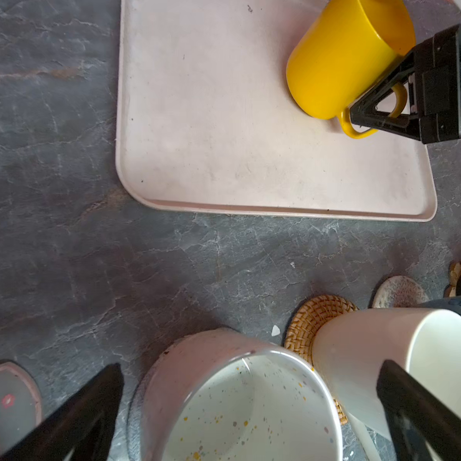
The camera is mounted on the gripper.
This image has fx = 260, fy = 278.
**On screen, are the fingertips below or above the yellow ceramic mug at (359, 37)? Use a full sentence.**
In the frame, the fingertips are below the yellow ceramic mug at (359, 37).

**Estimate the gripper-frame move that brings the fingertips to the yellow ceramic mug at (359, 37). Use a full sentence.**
The TCP reaches the yellow ceramic mug at (359, 37) after a tool-frame translation of 0.091 m right, 0.123 m up and 0.190 m forward.

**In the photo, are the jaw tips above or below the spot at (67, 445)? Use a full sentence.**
In the photo, the jaw tips are above the spot at (67, 445).

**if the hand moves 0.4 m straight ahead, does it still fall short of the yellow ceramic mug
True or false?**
False.

